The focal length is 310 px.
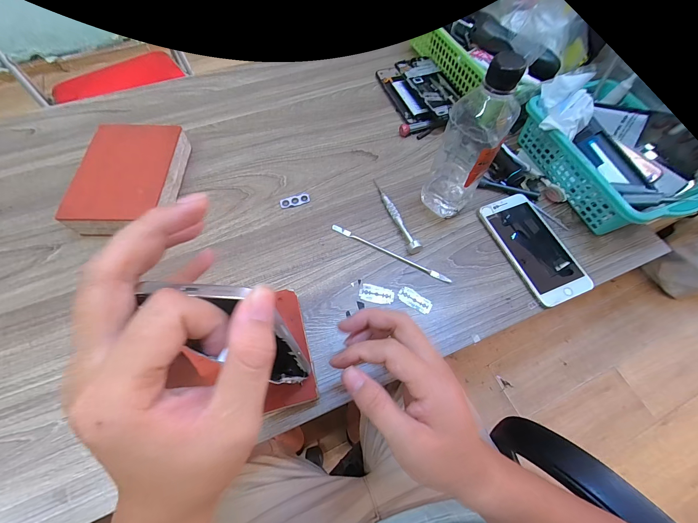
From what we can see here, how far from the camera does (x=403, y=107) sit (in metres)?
0.515

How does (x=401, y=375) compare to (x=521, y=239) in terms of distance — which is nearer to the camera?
(x=401, y=375)

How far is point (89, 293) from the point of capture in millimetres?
133

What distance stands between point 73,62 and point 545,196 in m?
2.350

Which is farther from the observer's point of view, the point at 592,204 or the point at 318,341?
the point at 592,204

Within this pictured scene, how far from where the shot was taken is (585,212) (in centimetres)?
42.5

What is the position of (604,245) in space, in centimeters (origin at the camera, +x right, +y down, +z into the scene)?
(35.3, -2.2, 42.1)

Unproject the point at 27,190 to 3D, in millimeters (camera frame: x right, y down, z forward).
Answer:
(-448, -98, 425)

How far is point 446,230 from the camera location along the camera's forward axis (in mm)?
421

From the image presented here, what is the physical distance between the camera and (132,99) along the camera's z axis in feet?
1.681

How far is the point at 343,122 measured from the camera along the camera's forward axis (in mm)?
505

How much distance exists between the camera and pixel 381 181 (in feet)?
1.485

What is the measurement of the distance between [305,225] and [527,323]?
106.7 centimetres

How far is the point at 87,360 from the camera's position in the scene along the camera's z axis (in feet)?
0.428

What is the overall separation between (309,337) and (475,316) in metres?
0.200

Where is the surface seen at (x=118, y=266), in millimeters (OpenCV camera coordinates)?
(-104, 2, 138)

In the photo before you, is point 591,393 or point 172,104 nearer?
point 172,104

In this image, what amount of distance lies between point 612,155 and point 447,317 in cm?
33.3

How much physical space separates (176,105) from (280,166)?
0.221 metres

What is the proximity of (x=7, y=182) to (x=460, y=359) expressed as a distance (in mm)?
1155

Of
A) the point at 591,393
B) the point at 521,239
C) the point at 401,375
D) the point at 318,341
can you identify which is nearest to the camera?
the point at 401,375

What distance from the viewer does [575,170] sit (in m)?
0.414

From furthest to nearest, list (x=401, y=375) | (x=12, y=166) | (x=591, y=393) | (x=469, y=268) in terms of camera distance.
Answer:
1. (x=591, y=393)
2. (x=12, y=166)
3. (x=469, y=268)
4. (x=401, y=375)
